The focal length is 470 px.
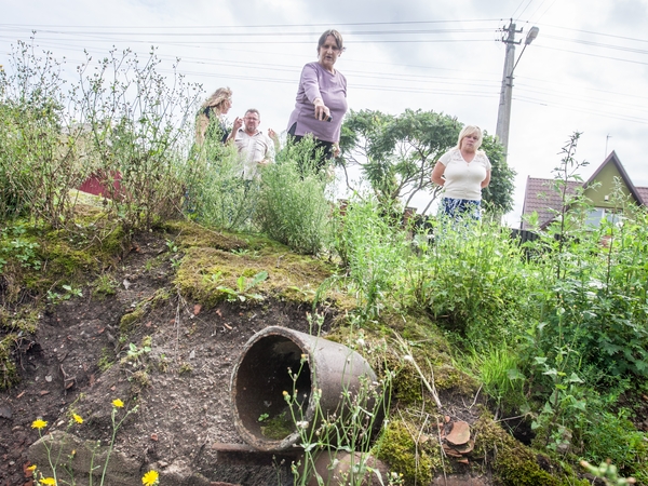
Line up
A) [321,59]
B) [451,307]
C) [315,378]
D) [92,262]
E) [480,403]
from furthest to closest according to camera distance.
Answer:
1. [321,59]
2. [92,262]
3. [451,307]
4. [480,403]
5. [315,378]

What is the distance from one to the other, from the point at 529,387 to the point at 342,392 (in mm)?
926

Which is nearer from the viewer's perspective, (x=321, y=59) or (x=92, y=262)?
(x=92, y=262)

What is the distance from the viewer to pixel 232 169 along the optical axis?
150 inches

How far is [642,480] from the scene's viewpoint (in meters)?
1.69

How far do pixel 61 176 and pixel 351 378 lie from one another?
274 centimetres

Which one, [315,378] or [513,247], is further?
[513,247]

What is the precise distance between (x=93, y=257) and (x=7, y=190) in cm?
93

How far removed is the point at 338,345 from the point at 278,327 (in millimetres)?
304

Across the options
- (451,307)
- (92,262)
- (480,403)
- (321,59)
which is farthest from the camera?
(321,59)

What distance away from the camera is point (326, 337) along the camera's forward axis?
218cm

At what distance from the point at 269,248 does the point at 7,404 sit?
187cm

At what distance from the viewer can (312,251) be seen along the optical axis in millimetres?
3714

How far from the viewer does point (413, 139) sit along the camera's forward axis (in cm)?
1752

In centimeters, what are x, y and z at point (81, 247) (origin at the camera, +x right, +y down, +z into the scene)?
(-172, 3, 332)

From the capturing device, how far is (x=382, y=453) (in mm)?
1698

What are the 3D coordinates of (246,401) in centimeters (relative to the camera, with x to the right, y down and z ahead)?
(-30, 62, 183)

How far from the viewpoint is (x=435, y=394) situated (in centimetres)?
194

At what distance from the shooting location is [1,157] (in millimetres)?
3288

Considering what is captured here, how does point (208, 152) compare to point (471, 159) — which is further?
point (471, 159)

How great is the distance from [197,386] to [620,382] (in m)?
1.89

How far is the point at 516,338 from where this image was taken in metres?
2.22

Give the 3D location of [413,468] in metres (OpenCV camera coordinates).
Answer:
(0.32, 0.80, 1.66)
